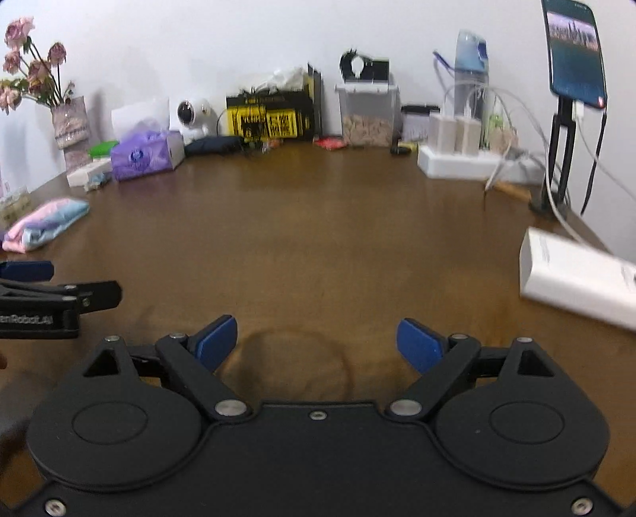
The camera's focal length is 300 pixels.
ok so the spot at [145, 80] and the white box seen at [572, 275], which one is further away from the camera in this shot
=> The spot at [145, 80].
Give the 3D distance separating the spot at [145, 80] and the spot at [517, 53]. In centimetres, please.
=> Approximately 92.0 centimetres.
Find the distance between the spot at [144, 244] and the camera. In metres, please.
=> Looks like 0.270 metres.
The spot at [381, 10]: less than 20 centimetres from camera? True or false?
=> False
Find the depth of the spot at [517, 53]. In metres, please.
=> 0.397 metres, roughly.
